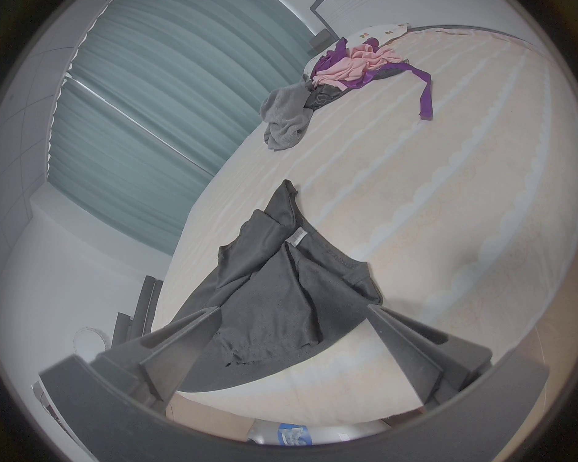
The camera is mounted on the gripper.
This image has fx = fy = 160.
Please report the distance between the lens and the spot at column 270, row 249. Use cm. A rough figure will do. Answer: 22 centimetres
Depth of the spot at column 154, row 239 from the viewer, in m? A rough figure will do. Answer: 2.01 metres
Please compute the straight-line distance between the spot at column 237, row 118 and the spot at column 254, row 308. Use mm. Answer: 1629 millimetres
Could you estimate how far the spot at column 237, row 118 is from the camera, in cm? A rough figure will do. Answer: 126 centimetres
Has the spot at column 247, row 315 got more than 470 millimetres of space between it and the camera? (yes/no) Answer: no
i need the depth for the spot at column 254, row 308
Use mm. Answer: 188 millimetres
